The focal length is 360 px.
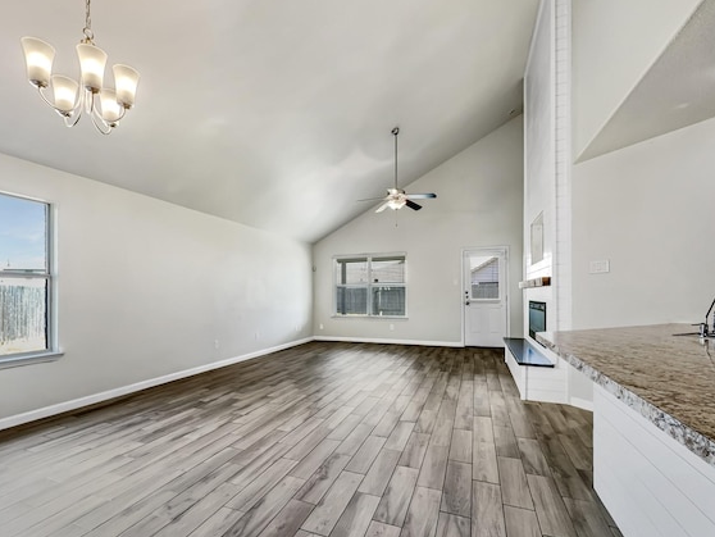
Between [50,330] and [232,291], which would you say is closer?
[50,330]

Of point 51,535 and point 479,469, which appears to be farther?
point 479,469

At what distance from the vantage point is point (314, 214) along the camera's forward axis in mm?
7025

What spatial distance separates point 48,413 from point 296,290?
4.95 meters

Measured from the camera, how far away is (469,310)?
7.48 meters

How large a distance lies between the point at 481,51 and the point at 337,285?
5.42 meters

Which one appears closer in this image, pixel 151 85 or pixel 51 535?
pixel 51 535

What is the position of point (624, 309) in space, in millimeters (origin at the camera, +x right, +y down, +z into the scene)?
(2427, 377, 3400)

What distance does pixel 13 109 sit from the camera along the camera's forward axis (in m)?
2.66

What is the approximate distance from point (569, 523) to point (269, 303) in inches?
224

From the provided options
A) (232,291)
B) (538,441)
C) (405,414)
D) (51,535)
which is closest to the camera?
(51,535)

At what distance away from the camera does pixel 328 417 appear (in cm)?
335

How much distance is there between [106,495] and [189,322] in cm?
306

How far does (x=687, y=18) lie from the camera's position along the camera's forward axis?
179 centimetres

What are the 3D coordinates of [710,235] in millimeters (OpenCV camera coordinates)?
(2740, -258, 2948)

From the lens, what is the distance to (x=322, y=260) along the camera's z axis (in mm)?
8628

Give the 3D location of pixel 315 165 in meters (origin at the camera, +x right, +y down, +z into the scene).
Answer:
(-0.65, -1.55, 5.39)

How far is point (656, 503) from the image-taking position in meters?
1.48

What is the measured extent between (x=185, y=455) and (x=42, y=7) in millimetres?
3132

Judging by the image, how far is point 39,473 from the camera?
226 centimetres

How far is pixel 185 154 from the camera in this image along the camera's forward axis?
394cm

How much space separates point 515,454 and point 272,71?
3855mm

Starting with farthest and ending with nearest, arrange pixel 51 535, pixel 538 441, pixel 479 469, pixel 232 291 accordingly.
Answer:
pixel 232 291 → pixel 538 441 → pixel 479 469 → pixel 51 535
